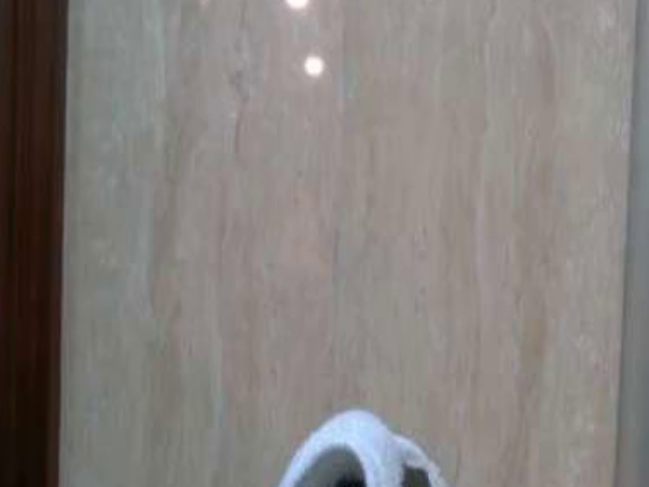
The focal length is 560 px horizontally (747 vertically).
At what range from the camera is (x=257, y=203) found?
1.681ft

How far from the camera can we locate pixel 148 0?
52.4cm

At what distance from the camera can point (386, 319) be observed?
504 millimetres

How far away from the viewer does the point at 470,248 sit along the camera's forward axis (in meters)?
0.506

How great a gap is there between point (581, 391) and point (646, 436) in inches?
2.36

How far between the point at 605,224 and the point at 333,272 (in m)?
0.253

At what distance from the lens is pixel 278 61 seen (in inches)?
20.41

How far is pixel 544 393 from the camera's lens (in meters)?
0.499

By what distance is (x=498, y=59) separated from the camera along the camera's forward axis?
0.514 m

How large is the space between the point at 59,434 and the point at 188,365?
125 millimetres

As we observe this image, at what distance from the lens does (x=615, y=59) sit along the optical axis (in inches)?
20.18

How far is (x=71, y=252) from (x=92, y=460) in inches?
5.58

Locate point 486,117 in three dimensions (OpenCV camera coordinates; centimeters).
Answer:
(14.8, -8.5, 51.2)

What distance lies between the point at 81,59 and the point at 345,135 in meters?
0.241

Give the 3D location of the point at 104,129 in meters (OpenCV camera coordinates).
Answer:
(-0.197, -0.075, 0.519)

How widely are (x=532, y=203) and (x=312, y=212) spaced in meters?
0.201

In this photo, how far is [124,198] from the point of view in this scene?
51.6 cm

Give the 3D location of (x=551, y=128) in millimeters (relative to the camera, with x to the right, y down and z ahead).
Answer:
(209, -79, 511)
